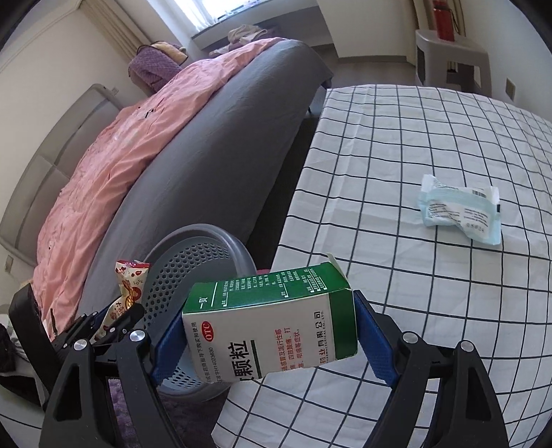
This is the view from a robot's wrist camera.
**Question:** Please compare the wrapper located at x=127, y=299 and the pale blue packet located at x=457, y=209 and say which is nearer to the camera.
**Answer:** pale blue packet

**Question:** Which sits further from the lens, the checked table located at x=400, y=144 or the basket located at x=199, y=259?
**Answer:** basket

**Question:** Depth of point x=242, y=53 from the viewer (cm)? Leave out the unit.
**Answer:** 67.6

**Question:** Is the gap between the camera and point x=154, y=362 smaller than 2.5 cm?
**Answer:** No

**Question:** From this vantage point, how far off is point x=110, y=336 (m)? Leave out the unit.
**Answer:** 0.145

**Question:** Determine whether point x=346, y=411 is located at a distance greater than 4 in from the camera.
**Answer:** Yes

